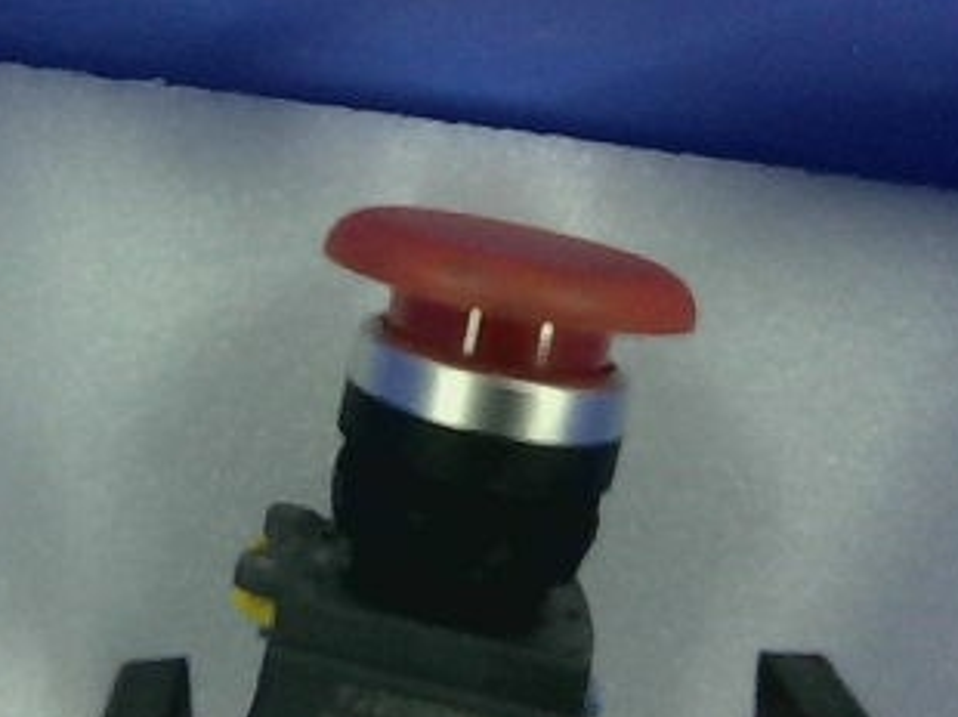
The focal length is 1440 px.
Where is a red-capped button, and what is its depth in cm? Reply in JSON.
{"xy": [492, 292], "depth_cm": 13.8}
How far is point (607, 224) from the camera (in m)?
0.176
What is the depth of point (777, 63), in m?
0.157
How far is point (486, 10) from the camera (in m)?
0.153
